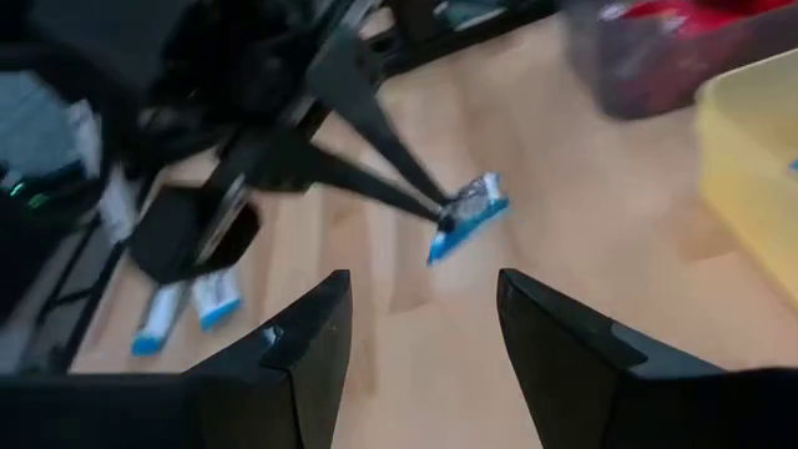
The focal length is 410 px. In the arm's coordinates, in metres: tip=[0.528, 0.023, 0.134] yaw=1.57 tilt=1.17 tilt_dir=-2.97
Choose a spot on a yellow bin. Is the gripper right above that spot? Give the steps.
Yellow bin: pixel (754, 178)
Where the gripper would land: (516, 435)
Error right in the picture ~ 0.130 m
Error up in the picture ~ 0.076 m
Picture right, in the arm's axes = (cos(yaw), sin(yaw)) = (cos(1.57), sin(1.57)) = (0.001, 1.000)
Picture up, in the arm's axes = (-sin(yaw), cos(yaw)) = (-1.000, 0.001)
Move = error right * picture right + error up * picture up = 0.130 * (0.001, 1.000) + 0.076 * (-1.000, 0.001) = (-0.076, 0.130) m
Target = tip + move = (0.528, 0.023) + (-0.076, 0.130) = (0.452, 0.153) m
Length of the move = sqrt((-0.076)**2 + 0.130**2) = 0.151 m
Lined up (within 0.02 m)? 0.151 >= 0.02, so no
